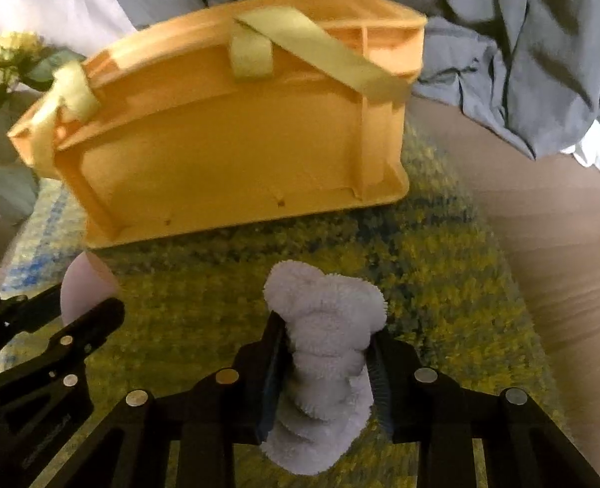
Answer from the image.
Looking at this photo, is the fluffy lilac cloth at <325, 357> or the spot at pixel <465, 368> farther from where the picture was taken?
A. the spot at pixel <465, 368> B. the fluffy lilac cloth at <325, 357>
A
whats closer to the camera the sponge at <83, 287> or the spot at pixel <287, 308>
A. the sponge at <83, 287> B. the spot at pixel <287, 308>
B
What's the z-distance of the spot at pixel <465, 53> from the camera?
A. 27.5 cm B. 176.2 cm C. 94.9 cm D. 51.1 cm
A
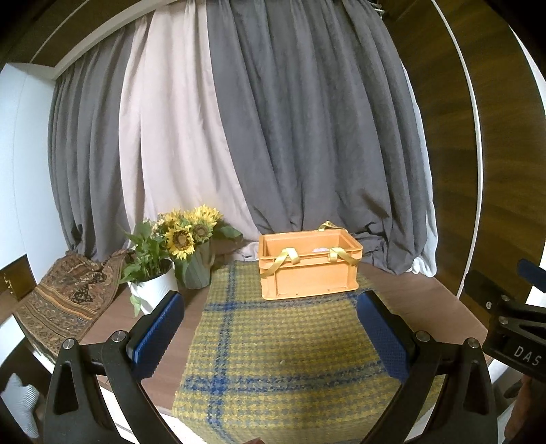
Looking at this photo, is the spot at pixel <284, 199> or the plaid mat at <283, 345> farther from where the picture was taken?
A. the plaid mat at <283, 345> B. the spot at pixel <284, 199>
B
whats closer to the camera the spot at pixel <174, 109> or the spot at pixel <125, 220>
A. the spot at pixel <125, 220> B. the spot at pixel <174, 109>
B
What's the z-distance of the spot at pixel <198, 301> from the camera?
A. 116.0 cm B. 15.8 cm C. 30.7 cm D. 59.7 cm
D
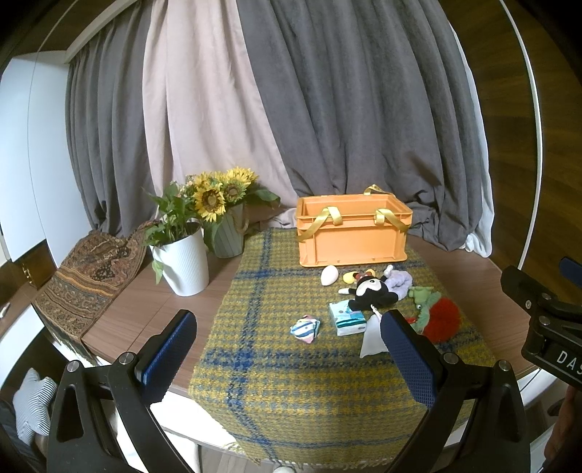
Looking at this photo, is the lilac scrunchie at <398, 282> or the white pouch at <371, 337> farther from where the picture was taken?
A. the white pouch B. the lilac scrunchie
B
whats closer to the camera the black-and-white plush at <369, 291> or the plaid cloth at <291, 371>
A. the plaid cloth B. the black-and-white plush
A
What's the z-distance of the plant at <184, 262> from the camera?
A. 79.7 cm B. 47.6 cm
B
